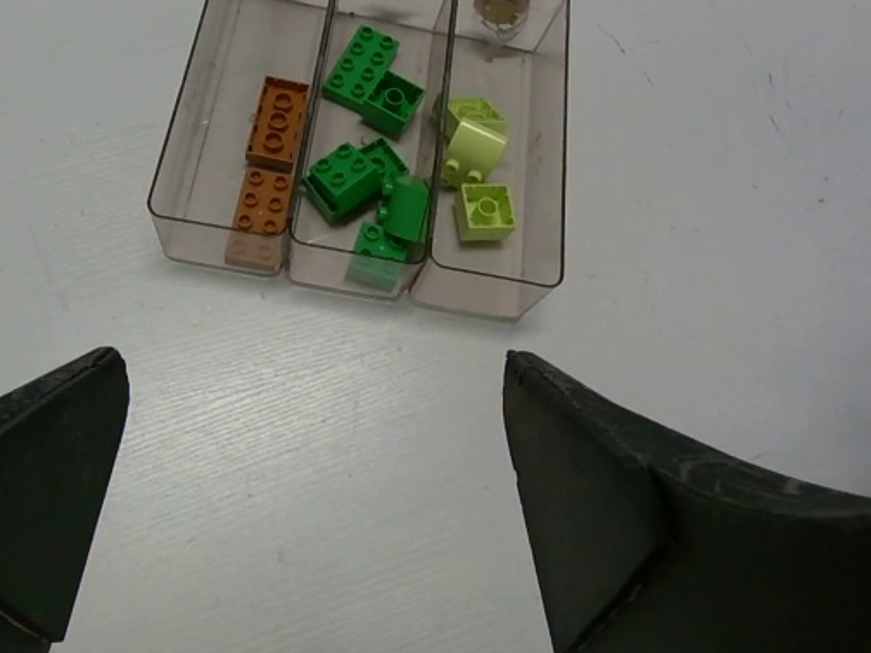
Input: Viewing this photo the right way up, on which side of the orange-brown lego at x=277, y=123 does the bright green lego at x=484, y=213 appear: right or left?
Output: right
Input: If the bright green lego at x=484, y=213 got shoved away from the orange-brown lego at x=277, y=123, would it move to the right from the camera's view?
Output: yes
